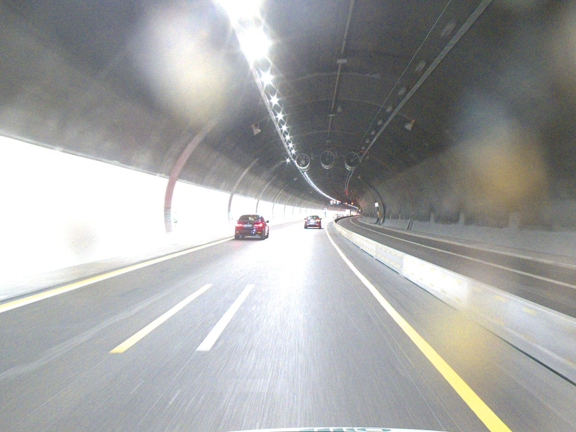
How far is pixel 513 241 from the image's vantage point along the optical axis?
27.3 metres

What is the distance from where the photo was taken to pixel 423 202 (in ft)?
169

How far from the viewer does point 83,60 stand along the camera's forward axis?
1390 centimetres

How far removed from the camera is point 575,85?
17.7 m

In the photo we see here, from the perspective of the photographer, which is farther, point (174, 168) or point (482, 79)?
point (174, 168)

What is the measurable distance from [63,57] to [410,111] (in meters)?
23.3

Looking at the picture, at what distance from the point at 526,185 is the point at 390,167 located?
31.0 m

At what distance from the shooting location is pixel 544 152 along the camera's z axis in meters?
22.9

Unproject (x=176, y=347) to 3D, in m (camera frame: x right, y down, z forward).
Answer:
(-1.27, 1.43, 6.72)

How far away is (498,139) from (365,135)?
2157cm

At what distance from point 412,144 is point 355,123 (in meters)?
4.66

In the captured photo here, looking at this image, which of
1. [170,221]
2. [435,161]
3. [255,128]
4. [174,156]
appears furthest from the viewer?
[435,161]

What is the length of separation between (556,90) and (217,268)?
480 inches

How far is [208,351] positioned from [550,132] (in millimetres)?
18807

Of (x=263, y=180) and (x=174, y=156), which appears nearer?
(x=174, y=156)

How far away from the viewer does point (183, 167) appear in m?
29.2

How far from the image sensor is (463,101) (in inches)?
1030

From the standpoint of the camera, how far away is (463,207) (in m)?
37.5

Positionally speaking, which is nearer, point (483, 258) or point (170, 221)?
point (483, 258)

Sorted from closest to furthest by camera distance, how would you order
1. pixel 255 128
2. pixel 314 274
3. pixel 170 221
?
1. pixel 314 274
2. pixel 170 221
3. pixel 255 128

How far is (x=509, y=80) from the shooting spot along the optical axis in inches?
820

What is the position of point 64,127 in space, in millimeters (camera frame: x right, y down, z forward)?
(-5772, -2190, 15324)

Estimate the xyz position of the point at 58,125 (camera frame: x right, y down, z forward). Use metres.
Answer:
(-5.80, -2.17, 14.95)
